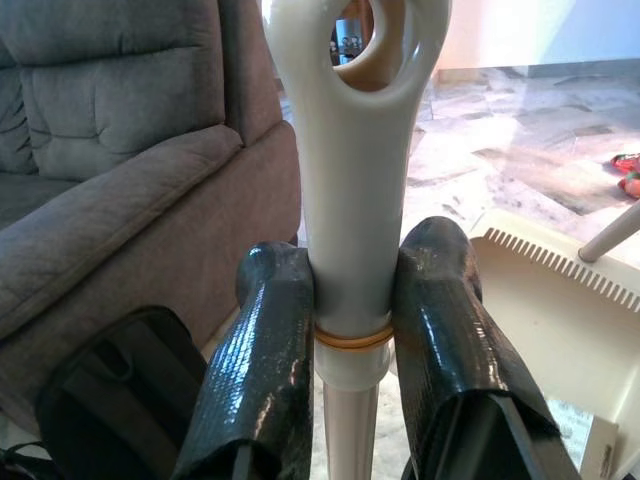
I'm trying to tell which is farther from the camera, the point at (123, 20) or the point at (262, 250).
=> point at (123, 20)
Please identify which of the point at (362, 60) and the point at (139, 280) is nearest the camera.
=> point at (362, 60)
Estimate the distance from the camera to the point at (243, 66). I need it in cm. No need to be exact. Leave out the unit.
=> 98
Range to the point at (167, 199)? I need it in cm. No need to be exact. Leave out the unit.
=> 82
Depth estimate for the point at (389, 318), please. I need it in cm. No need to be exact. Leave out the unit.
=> 10
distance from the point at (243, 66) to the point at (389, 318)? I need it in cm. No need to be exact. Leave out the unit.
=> 101
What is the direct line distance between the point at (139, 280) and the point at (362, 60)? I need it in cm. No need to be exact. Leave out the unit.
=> 82
